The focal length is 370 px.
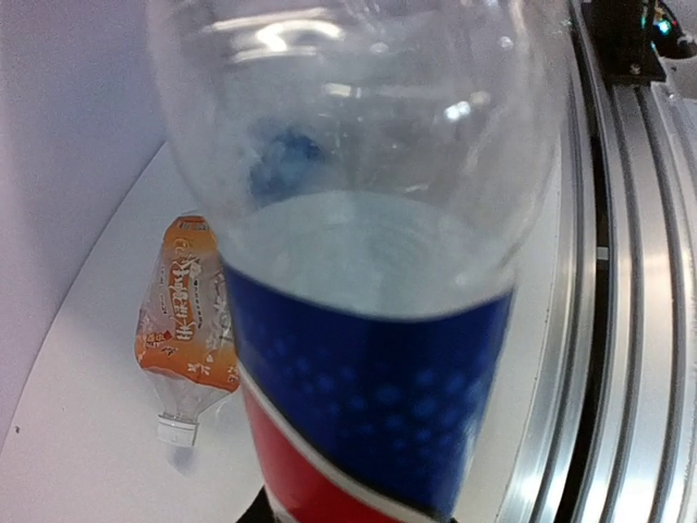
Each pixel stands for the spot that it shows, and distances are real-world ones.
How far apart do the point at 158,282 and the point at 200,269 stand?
0.165ft

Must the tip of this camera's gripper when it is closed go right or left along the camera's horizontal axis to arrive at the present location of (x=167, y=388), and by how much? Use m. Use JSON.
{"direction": "left", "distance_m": 0.165}

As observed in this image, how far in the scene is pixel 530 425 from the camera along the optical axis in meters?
0.174

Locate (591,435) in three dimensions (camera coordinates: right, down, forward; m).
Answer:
(0.136, 0.099, 0.157)

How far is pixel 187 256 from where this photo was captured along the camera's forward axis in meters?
0.281

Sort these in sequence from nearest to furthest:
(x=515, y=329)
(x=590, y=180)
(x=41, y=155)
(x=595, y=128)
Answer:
(x=515, y=329) → (x=590, y=180) → (x=595, y=128) → (x=41, y=155)

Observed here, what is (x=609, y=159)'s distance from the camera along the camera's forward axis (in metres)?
0.238

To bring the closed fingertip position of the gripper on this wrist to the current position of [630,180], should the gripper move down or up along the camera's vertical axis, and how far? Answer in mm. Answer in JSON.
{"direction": "up", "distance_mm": 110}

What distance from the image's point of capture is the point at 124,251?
493 millimetres

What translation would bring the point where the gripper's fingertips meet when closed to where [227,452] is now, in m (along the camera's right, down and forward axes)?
(-0.090, 0.096, 0.150)

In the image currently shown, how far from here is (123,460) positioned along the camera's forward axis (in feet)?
0.912

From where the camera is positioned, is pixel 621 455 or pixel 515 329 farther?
pixel 515 329

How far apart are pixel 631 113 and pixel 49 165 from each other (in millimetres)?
803

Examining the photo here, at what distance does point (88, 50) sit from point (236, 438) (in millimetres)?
700

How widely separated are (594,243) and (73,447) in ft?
1.836

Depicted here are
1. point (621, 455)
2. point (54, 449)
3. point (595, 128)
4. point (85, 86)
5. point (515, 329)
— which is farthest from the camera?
point (85, 86)

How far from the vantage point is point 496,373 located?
20.1 cm

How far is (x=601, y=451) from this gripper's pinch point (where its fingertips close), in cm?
15.6

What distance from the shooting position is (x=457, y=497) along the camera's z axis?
169 mm

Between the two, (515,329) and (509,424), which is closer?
(509,424)

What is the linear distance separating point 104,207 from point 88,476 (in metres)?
0.481

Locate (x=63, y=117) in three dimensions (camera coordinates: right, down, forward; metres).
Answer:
(-0.498, -0.244, 0.491)

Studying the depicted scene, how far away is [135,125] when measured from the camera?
0.620 metres

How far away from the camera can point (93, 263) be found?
53.4 centimetres

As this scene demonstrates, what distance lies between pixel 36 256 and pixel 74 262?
0.252 feet

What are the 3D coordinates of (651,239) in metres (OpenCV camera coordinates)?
(0.206, -0.011, 0.191)

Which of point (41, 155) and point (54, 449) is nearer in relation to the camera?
point (54, 449)
